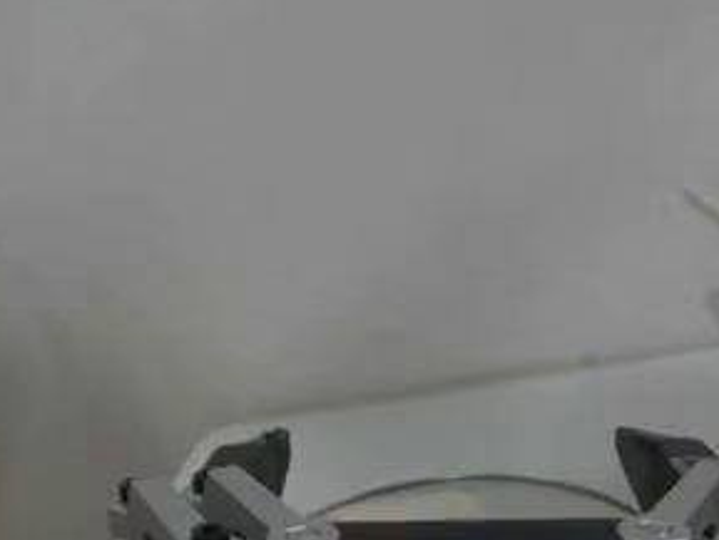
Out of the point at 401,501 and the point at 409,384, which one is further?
the point at 409,384

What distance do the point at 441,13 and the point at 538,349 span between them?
292mm

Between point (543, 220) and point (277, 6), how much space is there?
10.95 inches

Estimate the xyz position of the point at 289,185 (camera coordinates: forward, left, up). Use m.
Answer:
(0.698, 0.058, 0.071)

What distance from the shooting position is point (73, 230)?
73.5 centimetres

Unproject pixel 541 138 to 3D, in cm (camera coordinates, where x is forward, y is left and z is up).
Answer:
(65.8, -14.8, 10.7)

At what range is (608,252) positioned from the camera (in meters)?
0.674

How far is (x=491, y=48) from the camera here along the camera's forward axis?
647mm

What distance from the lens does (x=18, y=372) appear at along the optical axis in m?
0.776

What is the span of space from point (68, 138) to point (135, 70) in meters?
0.085

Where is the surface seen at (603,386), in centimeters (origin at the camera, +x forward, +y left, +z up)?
(64.7, -19.6, -9.3)

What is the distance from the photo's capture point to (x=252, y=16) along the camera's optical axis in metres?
0.667

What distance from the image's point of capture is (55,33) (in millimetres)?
694

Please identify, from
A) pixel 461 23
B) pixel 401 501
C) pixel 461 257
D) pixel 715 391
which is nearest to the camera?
pixel 401 501

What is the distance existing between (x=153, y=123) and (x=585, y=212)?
1.215ft

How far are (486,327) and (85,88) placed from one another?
1.297 ft

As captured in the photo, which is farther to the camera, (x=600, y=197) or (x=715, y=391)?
(x=600, y=197)

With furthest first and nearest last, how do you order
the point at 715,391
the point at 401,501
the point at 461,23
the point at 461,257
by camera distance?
the point at 461,257
the point at 461,23
the point at 715,391
the point at 401,501

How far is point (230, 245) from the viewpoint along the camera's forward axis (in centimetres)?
71.8

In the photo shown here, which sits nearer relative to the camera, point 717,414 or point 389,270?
point 717,414

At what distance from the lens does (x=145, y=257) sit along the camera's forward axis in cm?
73.2

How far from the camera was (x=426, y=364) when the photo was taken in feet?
2.365

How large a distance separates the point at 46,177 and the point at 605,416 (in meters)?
0.508
